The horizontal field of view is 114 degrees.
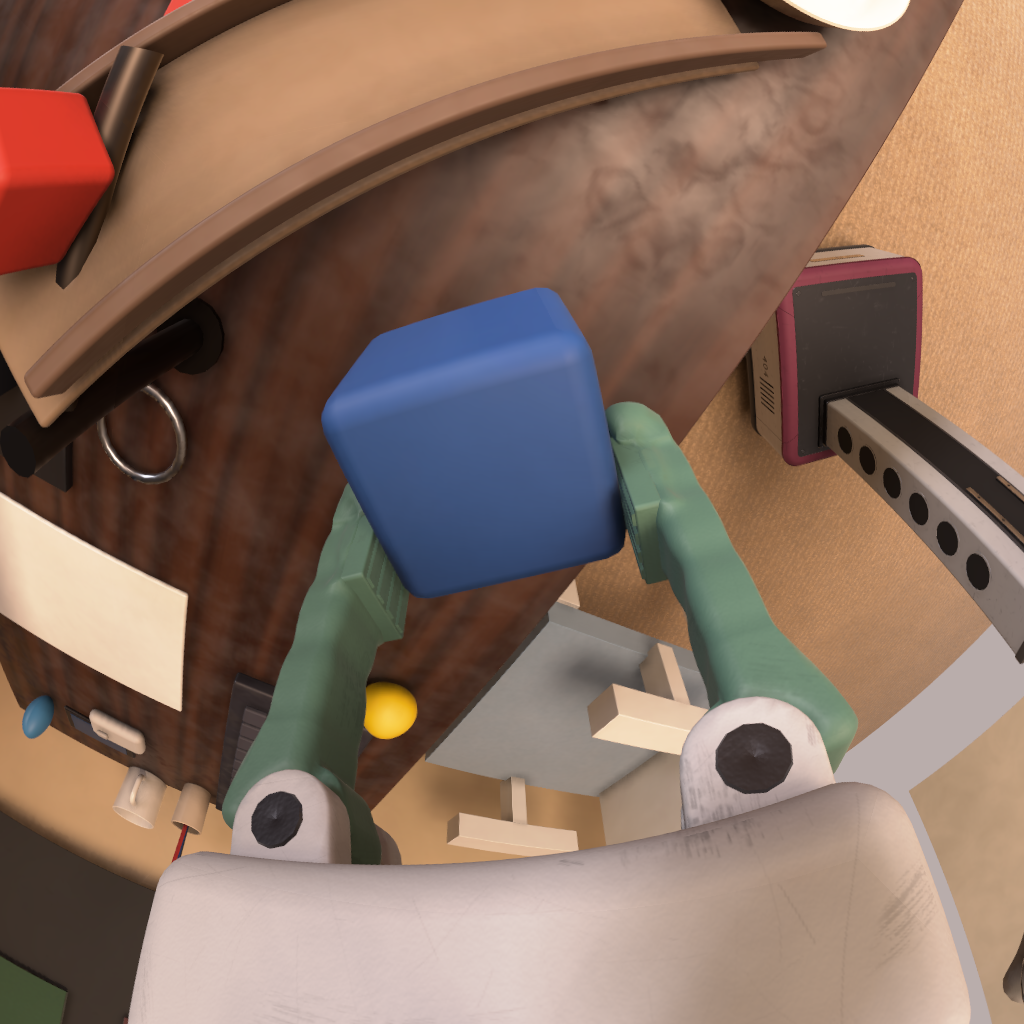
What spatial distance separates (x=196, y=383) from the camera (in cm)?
33.3

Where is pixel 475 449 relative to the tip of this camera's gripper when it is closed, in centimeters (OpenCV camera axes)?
(-0.5, -0.5, -3.9)

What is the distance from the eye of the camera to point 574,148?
0.26m

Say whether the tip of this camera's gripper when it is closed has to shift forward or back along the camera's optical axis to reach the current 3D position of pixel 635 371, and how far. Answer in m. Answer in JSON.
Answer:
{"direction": "forward", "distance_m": 0.210}

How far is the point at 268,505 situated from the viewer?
15.62 inches

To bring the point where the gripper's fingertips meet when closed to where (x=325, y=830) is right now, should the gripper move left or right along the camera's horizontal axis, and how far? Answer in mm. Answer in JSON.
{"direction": "left", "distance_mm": 23}

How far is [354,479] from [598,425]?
0.05 metres

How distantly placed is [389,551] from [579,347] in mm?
59

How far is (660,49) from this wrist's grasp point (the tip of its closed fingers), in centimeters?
20.9

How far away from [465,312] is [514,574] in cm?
6.5

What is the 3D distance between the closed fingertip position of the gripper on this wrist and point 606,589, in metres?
1.39

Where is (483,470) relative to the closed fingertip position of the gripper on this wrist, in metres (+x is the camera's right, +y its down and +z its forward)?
(-0.003, -0.002, -0.037)

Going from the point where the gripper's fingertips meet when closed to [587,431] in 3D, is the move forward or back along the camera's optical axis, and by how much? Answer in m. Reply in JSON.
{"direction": "back", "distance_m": 0.040}

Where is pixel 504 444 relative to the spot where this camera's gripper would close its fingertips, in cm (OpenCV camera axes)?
(0.1, -0.6, -4.0)

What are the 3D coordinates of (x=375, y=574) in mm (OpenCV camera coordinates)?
(-30, 14, 108)

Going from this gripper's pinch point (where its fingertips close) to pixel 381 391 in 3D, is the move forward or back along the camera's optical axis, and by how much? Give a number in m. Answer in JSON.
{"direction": "back", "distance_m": 0.044}

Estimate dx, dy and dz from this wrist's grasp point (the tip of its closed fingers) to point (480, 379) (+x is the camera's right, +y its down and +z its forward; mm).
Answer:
(-3, -17, -47)

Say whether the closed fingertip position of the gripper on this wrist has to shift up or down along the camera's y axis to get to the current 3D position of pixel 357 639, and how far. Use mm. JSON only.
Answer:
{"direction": "down", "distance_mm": 33}

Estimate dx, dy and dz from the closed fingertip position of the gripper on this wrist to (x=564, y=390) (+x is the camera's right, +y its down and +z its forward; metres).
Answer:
(0.012, -0.015, -0.046)

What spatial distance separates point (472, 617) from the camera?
473 millimetres
